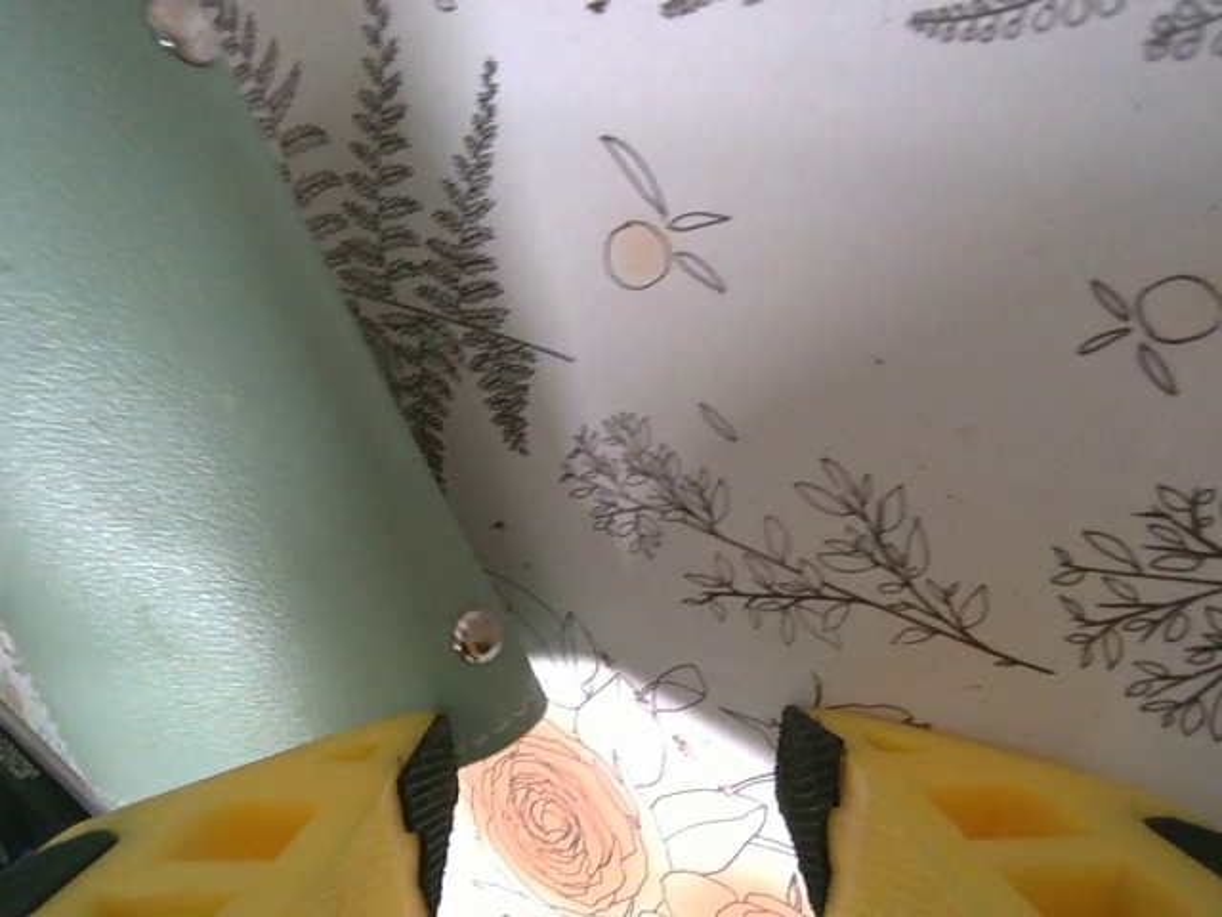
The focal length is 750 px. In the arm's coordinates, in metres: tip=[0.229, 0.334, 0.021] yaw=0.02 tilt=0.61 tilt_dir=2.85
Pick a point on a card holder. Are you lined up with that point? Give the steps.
Card holder: pixel (191, 478)
Going straight down, the gripper lands at: (666, 703)
Gap right in the picture ≈ -0.038 m
Gap up in the picture ≈ 0.036 m
Picture right, in the arm's axes = (cos(yaw), sin(yaw)) = (cos(0.02), sin(0.02)) = (1.000, 0.020)
Picture up, in the arm's axes = (-sin(yaw), cos(yaw)) = (-0.020, 1.000)
Move = gap right × picture right + gap up × picture up = -0.038 × (1.000, 0.020) + 0.036 × (-0.020, 1.000) = (-0.039, 0.035) m
New position = tip + move = (0.229, 0.334) + (-0.039, 0.035) = (0.190, 0.369) m
Distance to move = √((-0.039)² + 0.035²) = 0.052 m
Lined up (within 0.02 m)? 0.052 ≥ 0.02, so no
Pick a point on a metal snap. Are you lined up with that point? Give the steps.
Metal snap: pixel (476, 635)
Going straight down, the gripper lands at: (666, 703)
Gap right in the picture ≈ -0.018 m
Gap up in the picture ≈ 0.012 m
Picture right, in the arm's axes = (cos(yaw), sin(yaw)) = (cos(0.02), sin(0.02)) = (1.000, 0.020)
Picture up, in the arm's axes = (-sin(yaw), cos(yaw)) = (-0.020, 1.000)
Move = gap right × picture right + gap up × picture up = -0.018 × (1.000, 0.020) + 0.012 × (-0.020, 1.000) = (-0.018, 0.012) m
New position = tip + move = (0.229, 0.334) + (-0.018, 0.012) = (0.211, 0.346) m
Distance to move = √((-0.018)² + 0.012²) = 0.022 m
Lined up (within 0.02 m)? 0.022 ≥ 0.02, so no
